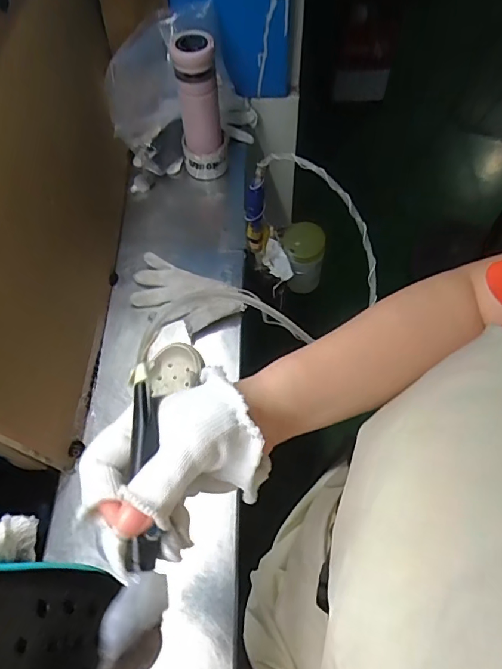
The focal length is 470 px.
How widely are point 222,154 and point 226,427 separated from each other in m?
0.711

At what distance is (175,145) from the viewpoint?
890 mm

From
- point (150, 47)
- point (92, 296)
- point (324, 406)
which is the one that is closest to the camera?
point (324, 406)

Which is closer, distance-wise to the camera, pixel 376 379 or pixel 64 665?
pixel 64 665

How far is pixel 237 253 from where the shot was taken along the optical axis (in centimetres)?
80.4

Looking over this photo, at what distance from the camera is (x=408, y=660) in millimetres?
190

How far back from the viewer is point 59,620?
0.238 meters

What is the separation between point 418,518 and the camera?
0.220m

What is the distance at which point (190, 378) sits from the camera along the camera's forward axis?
2.093 ft

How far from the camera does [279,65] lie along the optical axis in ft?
3.149

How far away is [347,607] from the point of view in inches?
9.14

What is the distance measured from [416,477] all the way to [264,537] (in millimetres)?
266

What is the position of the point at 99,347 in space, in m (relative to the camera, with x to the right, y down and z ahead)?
(-0.227, 0.020, 0.695)

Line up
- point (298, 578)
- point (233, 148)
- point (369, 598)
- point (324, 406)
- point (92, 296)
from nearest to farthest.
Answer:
point (369, 598), point (324, 406), point (298, 578), point (92, 296), point (233, 148)

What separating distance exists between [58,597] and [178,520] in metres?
0.070

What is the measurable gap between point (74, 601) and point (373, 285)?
0.454 metres

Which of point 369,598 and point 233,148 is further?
point 233,148

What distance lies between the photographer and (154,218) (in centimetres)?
86.3

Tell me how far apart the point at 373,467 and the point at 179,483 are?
10.8 centimetres

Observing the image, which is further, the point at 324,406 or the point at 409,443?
the point at 324,406

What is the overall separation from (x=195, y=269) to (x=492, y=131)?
3.089 ft

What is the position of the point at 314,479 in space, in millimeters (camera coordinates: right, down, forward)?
(61, 141, 452)

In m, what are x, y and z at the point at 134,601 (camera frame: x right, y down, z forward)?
(-0.058, 0.132, 0.229)
